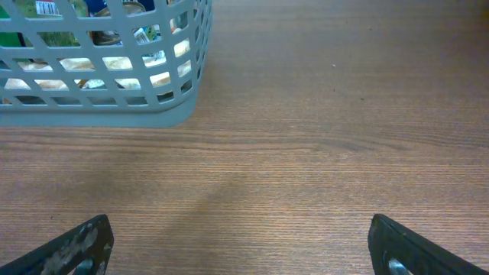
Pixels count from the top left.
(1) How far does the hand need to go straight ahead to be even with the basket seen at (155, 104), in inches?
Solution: About 7 in.
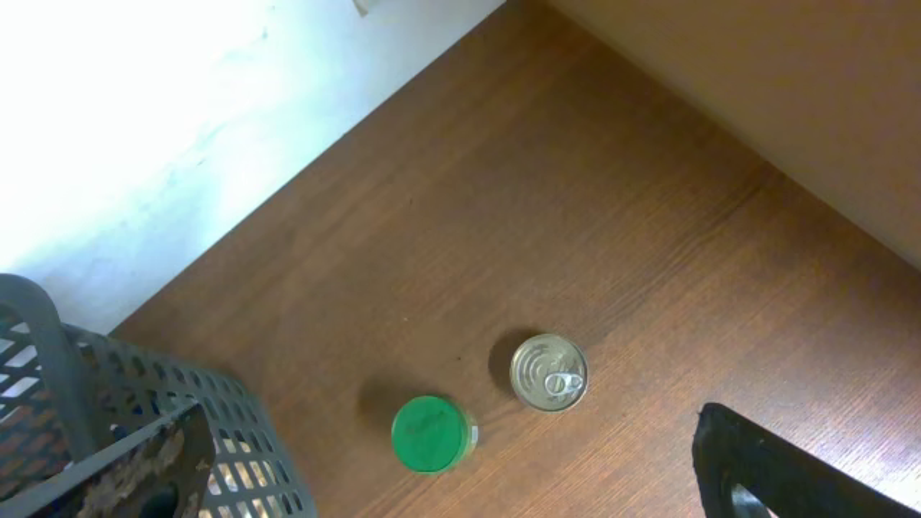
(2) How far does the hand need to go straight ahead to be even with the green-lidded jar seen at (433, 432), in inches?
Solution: About 9 in.
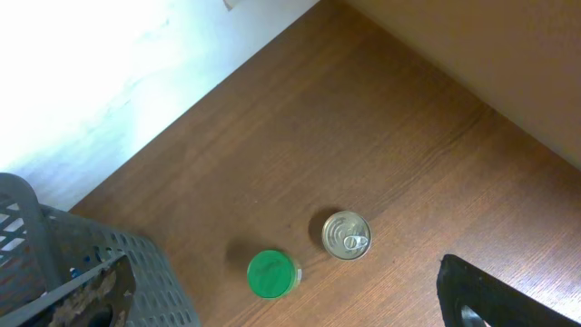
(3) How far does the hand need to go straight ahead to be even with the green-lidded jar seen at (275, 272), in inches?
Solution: About 9 in.
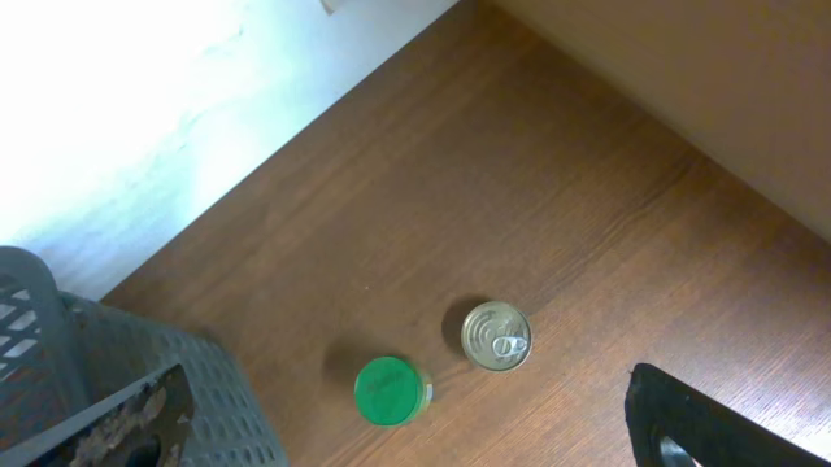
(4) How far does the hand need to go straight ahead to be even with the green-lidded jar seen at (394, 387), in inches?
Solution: About 9 in.
